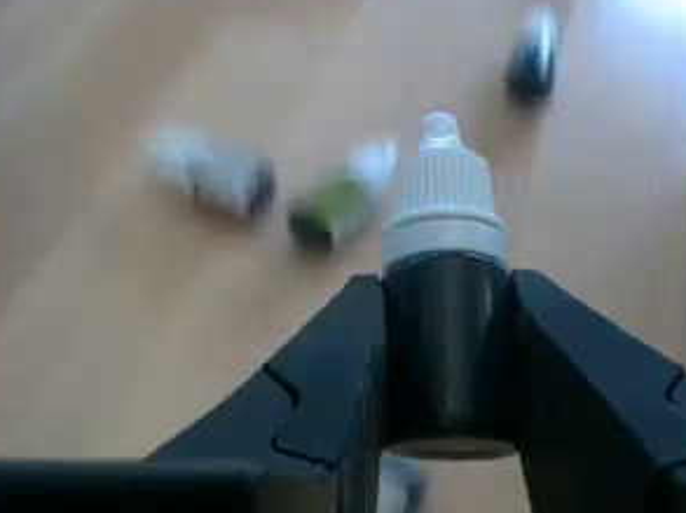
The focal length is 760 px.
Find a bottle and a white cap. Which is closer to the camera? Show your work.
Bottle: at (221, 174), depth: about 24.7 cm
White cap: at (446, 221), depth: about 10.2 cm
Comparison: 10.2 < 24.7
Answer: white cap
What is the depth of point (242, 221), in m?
0.254
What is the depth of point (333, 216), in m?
0.237
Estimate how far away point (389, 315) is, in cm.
9.7
